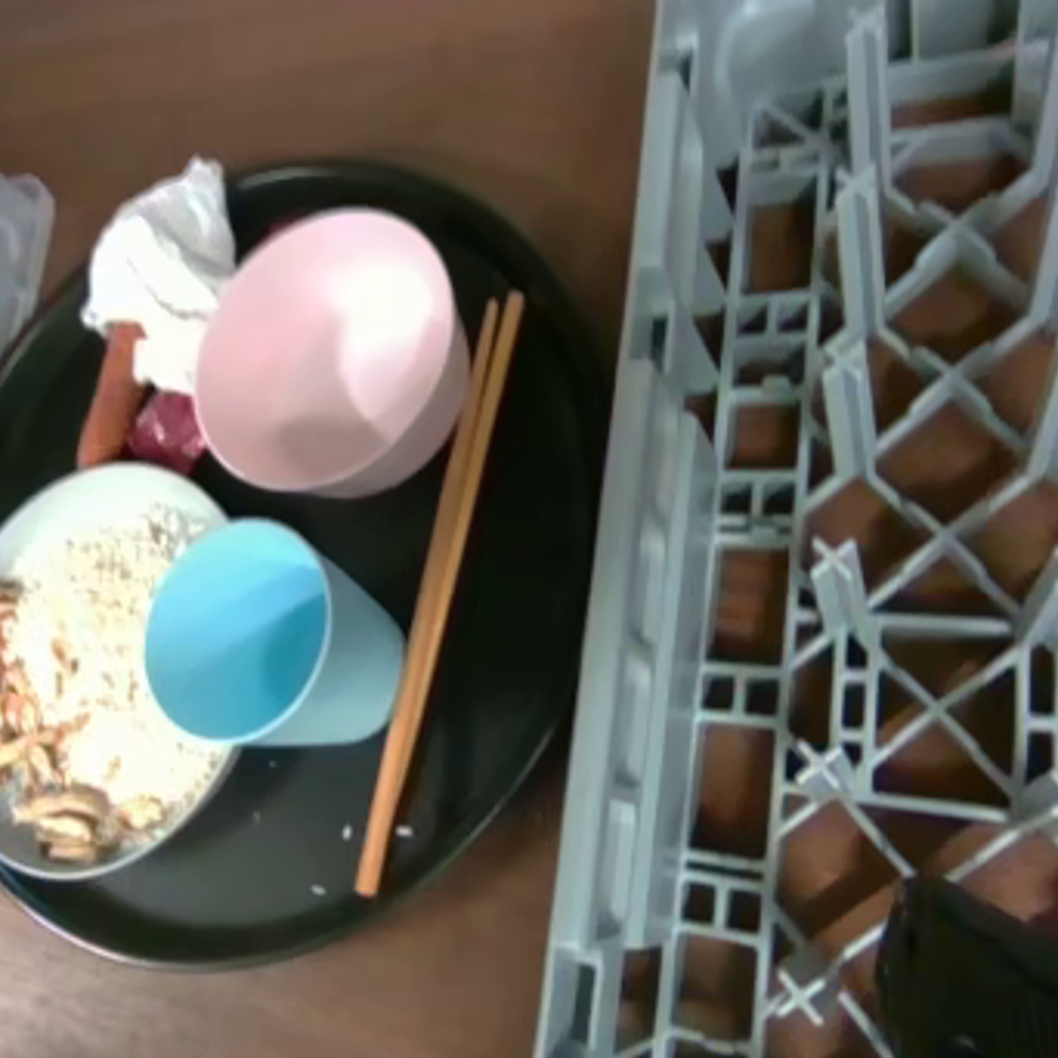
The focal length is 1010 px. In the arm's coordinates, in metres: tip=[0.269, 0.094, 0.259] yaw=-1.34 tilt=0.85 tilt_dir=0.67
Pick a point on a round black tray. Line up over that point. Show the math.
Round black tray: at (239, 895)
Going straight down, the gripper lands at: (743, 901)
Error right in the picture ≈ -0.196 m
Error up in the picture ≈ 0.000 m
Picture right, in the arm's axes = (cos(yaw), sin(yaw)) = (cos(-1.34), sin(-1.34)) = (0.229, -0.973)
Picture up, in the arm's axes = (-sin(yaw), cos(yaw)) = (0.973, 0.229)
Move = error right · picture right + error up · picture up = -0.196 · (0.229, -0.973) + 0.000 · (0.973, 0.229) = (-0.045, 0.191) m
New position = tip + move = (0.269, 0.094) + (-0.045, 0.191) = (0.224, 0.285) m
Length of the move = √((-0.045)² + 0.191²) = 0.196 m
Lined up already (within 0.02 m)? 0.196 ≥ 0.02, so no
